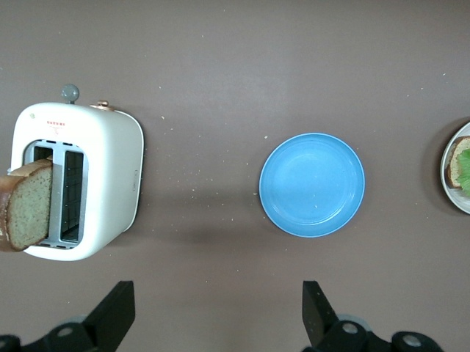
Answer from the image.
fingertips to the bread slice @ 25,190 along approach axis:
17.9 cm.
gripper lateral delta to the bread slice @ 25,190:
Left: 24.6 cm.
lateral move to align with the toaster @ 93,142:
Left: 18.3 cm.
